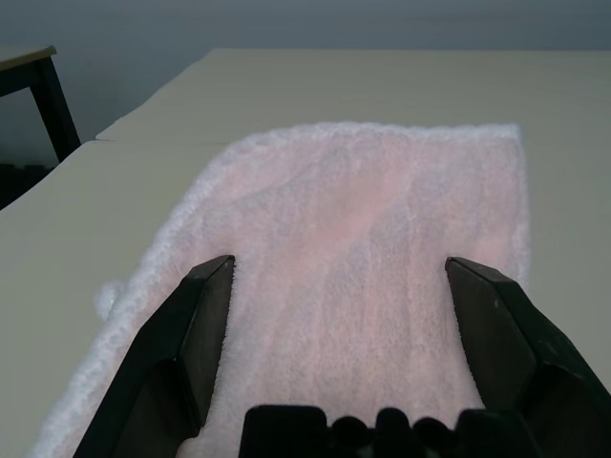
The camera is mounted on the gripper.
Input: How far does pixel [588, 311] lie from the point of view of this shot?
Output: It's about 20.0 centimeters away.
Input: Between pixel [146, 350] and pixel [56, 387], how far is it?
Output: Around 10.9 centimeters.
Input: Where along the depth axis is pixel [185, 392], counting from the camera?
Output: The depth is 9.0 centimeters.
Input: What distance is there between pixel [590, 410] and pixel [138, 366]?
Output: Around 9.3 centimeters.
